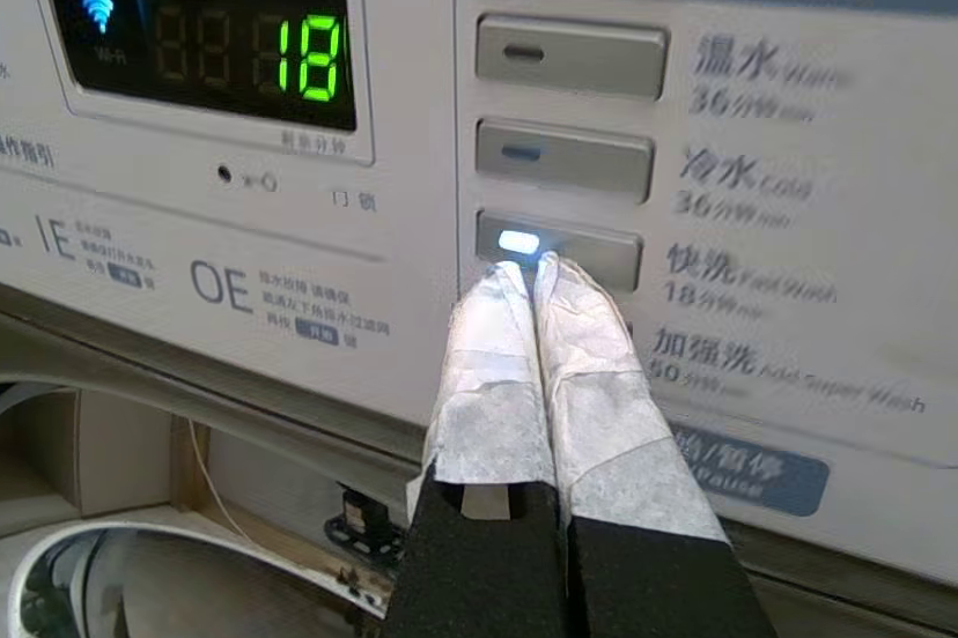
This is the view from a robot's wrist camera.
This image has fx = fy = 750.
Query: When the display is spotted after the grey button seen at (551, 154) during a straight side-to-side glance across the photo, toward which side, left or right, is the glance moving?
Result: Left.
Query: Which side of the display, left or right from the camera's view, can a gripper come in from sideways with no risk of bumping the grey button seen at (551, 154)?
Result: Left.
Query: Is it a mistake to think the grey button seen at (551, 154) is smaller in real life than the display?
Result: No.
